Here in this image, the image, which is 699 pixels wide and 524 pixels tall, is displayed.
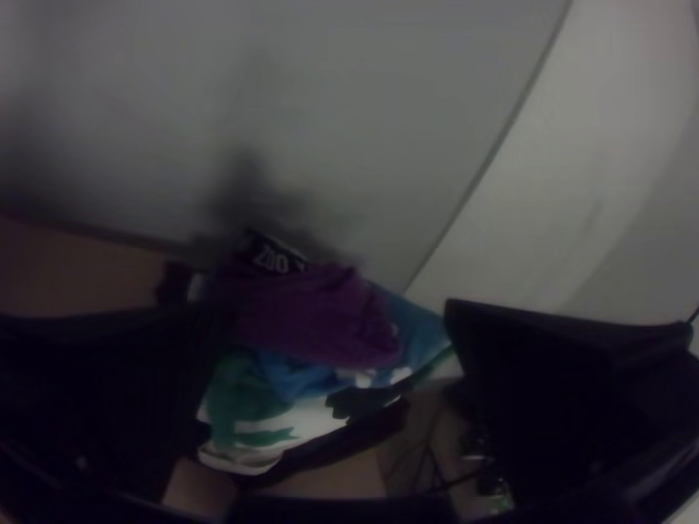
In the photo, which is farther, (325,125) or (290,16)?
(325,125)

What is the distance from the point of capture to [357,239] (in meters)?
0.80

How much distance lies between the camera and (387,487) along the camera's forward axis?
1.18 meters

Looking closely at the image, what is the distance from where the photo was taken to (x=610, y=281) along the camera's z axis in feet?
3.90

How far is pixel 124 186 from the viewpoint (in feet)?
1.83

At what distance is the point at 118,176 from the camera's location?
0.54 m

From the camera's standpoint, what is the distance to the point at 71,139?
0.45 metres

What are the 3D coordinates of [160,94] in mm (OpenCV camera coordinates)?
(-329, -280, 455)

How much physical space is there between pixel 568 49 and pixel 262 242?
762mm

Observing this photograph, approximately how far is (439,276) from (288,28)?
2.533 ft

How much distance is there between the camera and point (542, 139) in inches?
27.06

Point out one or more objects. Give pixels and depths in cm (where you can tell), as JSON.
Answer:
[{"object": "black band", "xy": [269, 253]}, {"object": "pale wall", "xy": [362, 126], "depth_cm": 59.0}, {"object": "brown tabletop", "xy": [3, 253]}]

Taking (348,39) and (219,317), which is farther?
(348,39)

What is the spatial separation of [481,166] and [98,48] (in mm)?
834

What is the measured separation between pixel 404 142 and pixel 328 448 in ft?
1.82

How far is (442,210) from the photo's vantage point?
0.79m

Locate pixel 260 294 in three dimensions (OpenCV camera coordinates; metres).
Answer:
(-0.088, 0.034, 0.326)

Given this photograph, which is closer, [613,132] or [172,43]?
[172,43]
